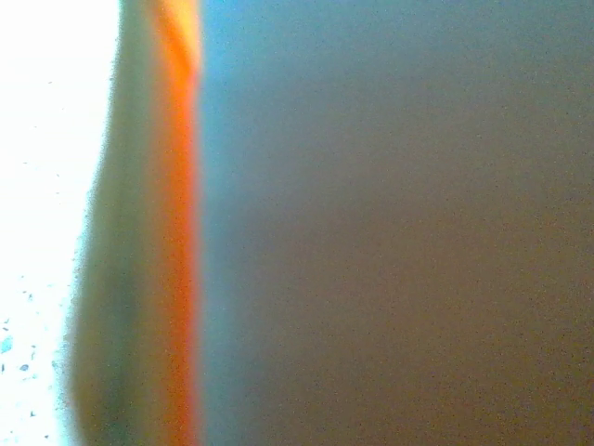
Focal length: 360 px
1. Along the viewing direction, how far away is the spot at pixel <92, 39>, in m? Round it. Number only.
0.14
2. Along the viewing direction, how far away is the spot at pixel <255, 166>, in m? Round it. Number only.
0.12
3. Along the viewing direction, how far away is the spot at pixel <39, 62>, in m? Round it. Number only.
0.14
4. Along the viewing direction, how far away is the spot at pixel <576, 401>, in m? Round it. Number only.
0.09
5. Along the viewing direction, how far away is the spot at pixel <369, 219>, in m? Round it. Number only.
0.11
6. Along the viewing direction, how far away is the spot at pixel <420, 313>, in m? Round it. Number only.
0.10
